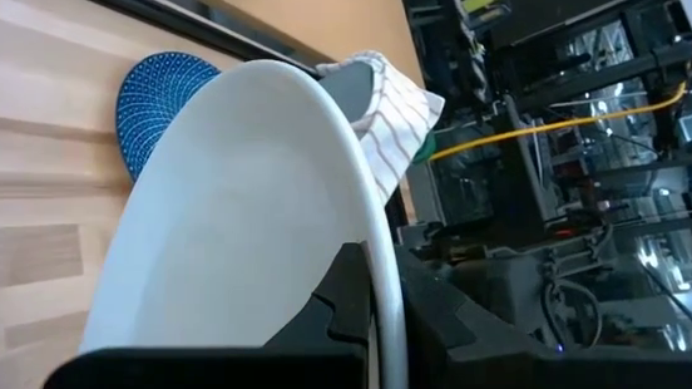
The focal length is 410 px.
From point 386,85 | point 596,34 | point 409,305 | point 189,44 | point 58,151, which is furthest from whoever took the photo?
point 596,34

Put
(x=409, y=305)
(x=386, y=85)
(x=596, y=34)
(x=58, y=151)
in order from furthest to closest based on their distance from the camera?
1. (x=596, y=34)
2. (x=386, y=85)
3. (x=58, y=151)
4. (x=409, y=305)

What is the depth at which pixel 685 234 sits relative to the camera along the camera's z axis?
3580 mm

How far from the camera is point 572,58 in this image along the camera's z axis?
329.1 cm

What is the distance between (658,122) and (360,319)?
1.56 m

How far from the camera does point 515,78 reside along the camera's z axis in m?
3.06

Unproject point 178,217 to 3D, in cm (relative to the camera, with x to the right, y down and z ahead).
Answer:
(-7.8, 1.1, 18.6)

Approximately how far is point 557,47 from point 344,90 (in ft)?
10.76

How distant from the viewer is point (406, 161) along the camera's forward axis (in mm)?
662

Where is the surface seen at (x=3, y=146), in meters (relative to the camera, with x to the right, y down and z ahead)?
(-0.266, -0.037, 0.299)

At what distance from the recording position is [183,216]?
0.18 m

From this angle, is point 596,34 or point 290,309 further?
point 596,34

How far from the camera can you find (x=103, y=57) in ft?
1.28

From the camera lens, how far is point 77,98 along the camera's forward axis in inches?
14.06

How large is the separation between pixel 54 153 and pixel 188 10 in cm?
28.0

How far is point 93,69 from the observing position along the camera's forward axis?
14.89 inches

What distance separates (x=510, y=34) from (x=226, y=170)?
3.44 metres

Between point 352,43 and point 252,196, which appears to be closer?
point 252,196

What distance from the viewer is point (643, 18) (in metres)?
3.21

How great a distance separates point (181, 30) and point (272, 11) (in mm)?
252

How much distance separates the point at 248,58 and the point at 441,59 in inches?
95.52

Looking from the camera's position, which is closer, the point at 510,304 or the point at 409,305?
the point at 409,305

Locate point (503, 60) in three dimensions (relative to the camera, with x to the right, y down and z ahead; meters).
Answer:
(1.143, -0.975, 2.994)
